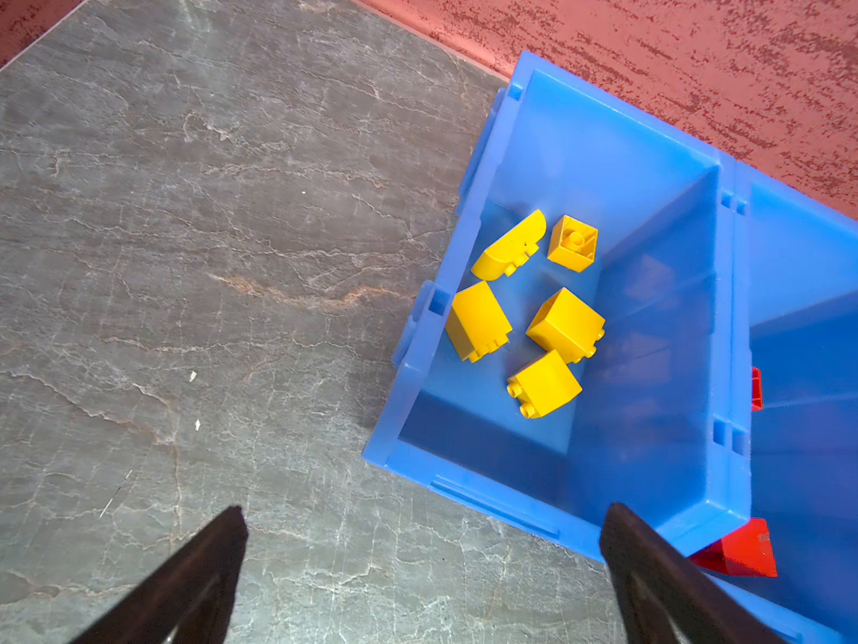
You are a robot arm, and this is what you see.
The side-to-side move that centers the gripper on the yellow brick at [543, 385] is 8.5 cm right.
For the fingertips to be even with the yellow brick at [543, 385], the arm must advance 14.1 cm.
